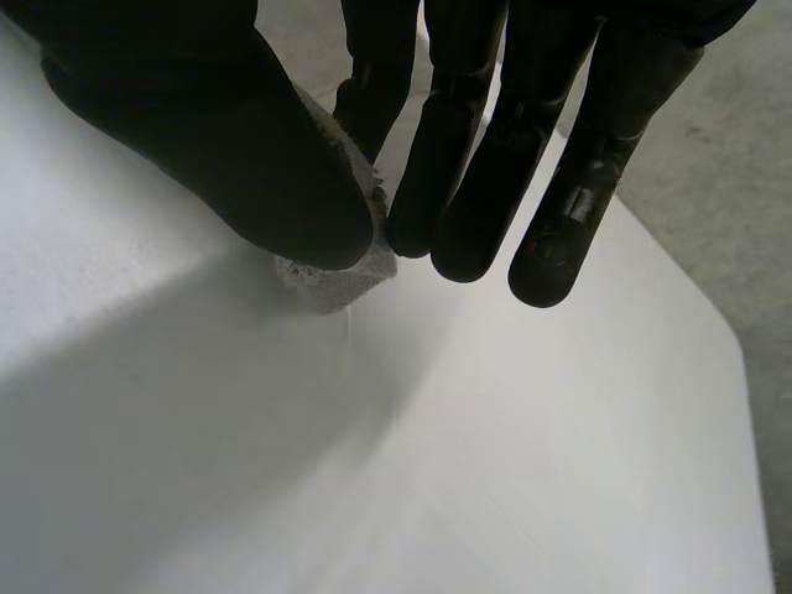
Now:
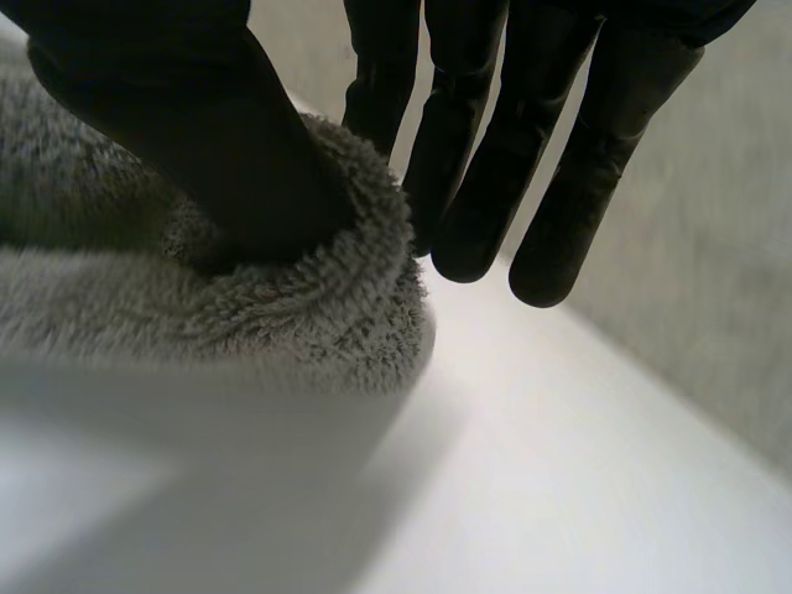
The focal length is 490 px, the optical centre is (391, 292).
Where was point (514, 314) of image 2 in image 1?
hidden
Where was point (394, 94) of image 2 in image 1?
moved
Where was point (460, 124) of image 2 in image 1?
on the gripper
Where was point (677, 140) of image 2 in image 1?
out of view
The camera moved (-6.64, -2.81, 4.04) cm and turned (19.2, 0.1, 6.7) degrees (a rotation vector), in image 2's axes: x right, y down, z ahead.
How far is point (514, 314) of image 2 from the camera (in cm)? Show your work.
Match in image 1: hidden, so can't triangulate
Depth by eye: about 40.2 cm
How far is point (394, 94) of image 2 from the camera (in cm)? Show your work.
Match in image 1: it moved, so can't triangulate
Depth by eye: about 14.4 cm
